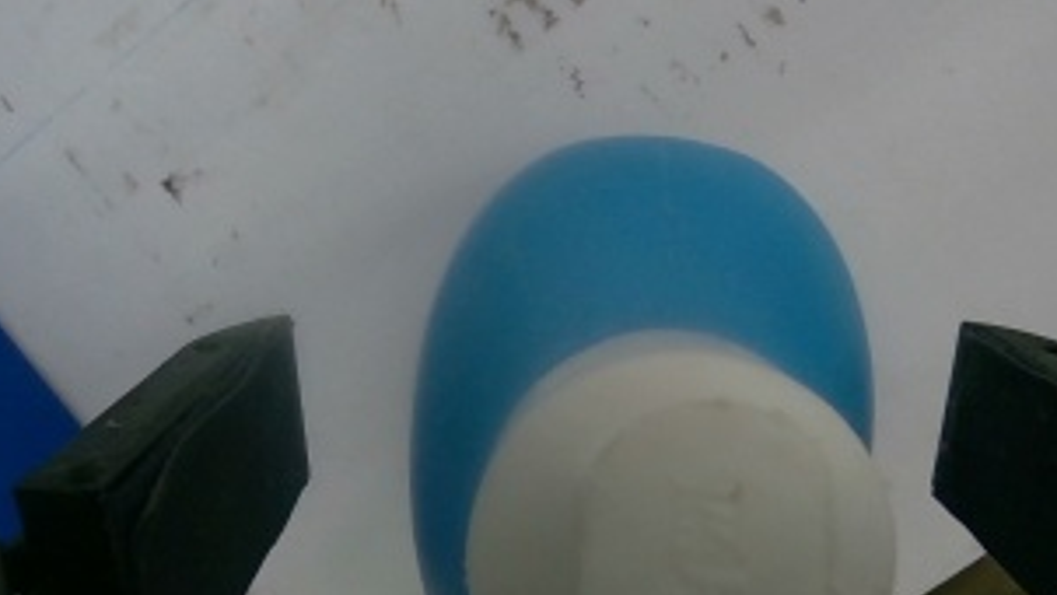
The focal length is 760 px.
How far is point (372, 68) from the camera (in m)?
0.236
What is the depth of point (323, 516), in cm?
25.4
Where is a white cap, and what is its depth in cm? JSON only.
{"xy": [680, 551], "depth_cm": 5.2}
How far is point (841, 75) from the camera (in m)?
0.234
